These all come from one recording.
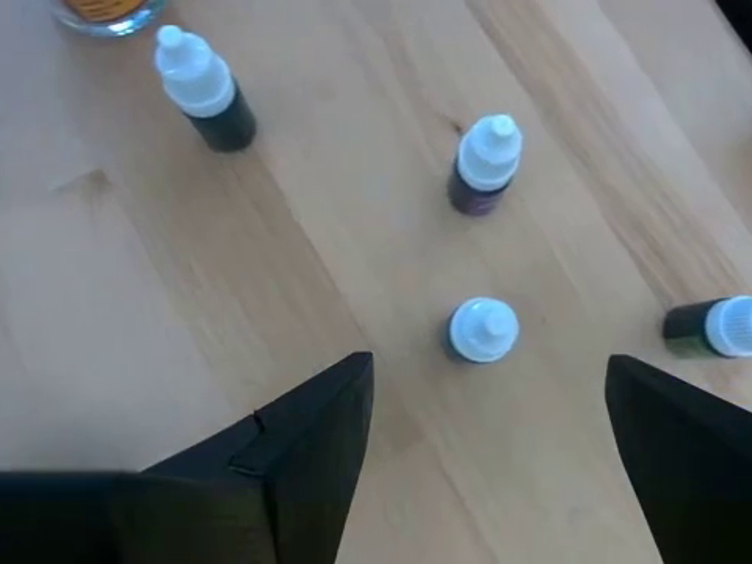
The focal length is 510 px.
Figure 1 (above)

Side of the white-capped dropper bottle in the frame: left.
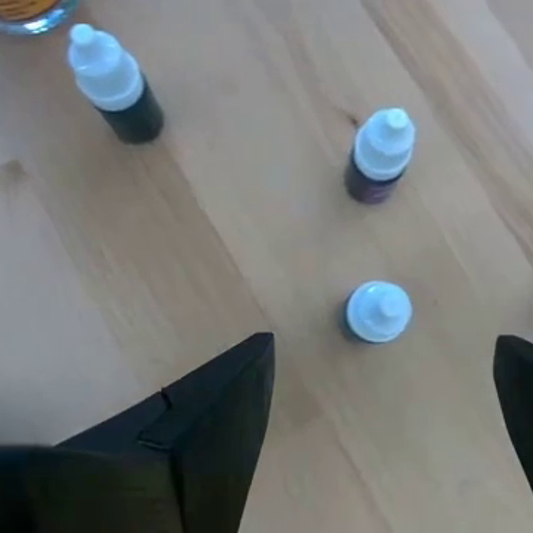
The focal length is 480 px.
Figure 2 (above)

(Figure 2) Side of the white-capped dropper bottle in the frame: left.
